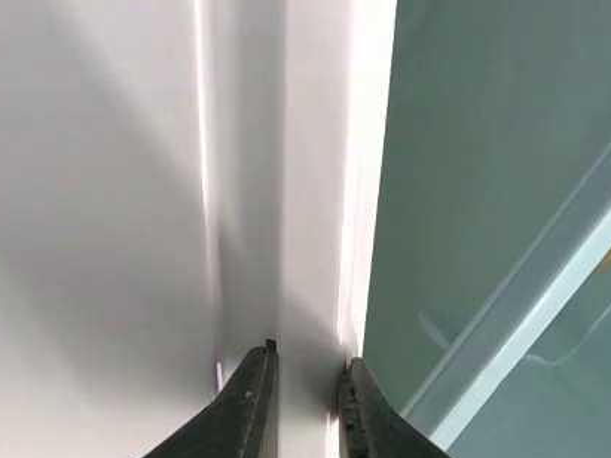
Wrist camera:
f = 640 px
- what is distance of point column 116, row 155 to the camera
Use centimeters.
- Approx. 12.7 cm
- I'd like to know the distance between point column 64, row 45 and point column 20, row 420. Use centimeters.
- Approx. 8.8 cm
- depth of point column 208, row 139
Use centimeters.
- Approx. 12.6 cm
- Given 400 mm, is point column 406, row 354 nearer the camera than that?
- Yes
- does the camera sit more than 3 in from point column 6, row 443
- Yes
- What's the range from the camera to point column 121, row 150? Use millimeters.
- Approx. 127 mm
